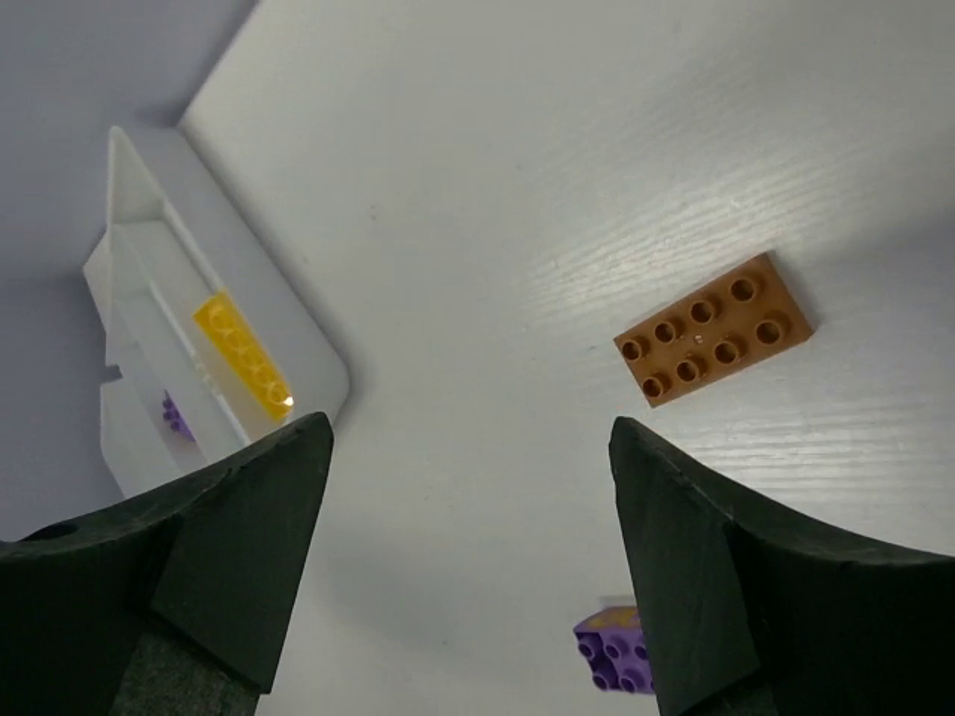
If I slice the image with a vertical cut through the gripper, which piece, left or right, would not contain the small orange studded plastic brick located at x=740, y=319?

left

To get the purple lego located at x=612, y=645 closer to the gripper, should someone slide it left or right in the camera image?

left

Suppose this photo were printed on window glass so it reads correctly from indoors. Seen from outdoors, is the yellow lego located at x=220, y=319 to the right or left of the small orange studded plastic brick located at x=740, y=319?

right

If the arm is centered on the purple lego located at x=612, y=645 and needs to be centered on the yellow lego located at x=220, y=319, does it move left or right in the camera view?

left

